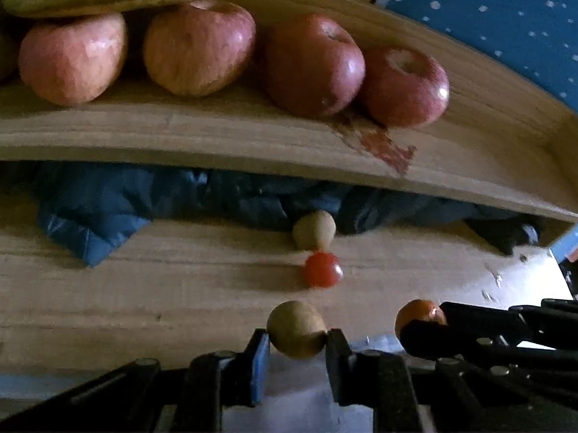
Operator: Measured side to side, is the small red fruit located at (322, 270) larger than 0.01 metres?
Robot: Yes
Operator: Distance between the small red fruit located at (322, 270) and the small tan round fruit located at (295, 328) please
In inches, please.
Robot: 3.2 inches
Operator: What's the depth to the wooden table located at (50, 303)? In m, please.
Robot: 0.175 metres
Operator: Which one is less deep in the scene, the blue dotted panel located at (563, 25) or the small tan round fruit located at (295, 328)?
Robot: The small tan round fruit
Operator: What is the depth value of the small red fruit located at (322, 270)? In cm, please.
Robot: 23.0 centimetres
